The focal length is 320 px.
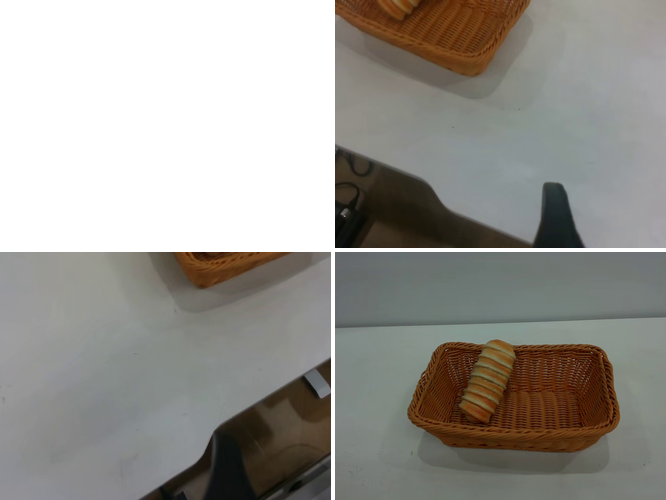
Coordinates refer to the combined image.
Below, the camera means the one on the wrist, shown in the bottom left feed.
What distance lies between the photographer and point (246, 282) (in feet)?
1.66

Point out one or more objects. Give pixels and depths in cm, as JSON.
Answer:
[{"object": "table", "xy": [102, 381], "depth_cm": 44.4}, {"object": "basket", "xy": [227, 266], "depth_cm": 40.0}]

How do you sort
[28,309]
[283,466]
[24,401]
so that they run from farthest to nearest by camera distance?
[283,466]
[28,309]
[24,401]

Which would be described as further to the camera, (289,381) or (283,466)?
(283,466)

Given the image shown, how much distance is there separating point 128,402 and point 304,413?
1.12 m

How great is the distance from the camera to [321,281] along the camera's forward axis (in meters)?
0.50

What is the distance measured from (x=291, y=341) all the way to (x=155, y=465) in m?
0.26

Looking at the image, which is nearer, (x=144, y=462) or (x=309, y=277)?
(x=144, y=462)

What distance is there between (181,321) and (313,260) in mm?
239

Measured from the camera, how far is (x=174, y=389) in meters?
0.44

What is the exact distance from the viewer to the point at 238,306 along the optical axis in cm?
48.8

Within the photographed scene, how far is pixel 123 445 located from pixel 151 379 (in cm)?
9.6

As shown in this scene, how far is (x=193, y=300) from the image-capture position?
1.618 feet

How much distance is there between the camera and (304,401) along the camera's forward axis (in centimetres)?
136.7

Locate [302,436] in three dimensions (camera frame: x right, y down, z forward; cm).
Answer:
(56.0, 24.9, 131.4)

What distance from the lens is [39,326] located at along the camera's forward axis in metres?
0.48

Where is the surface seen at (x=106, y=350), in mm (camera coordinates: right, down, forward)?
(-84, -37, 462)

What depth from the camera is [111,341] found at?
468 millimetres
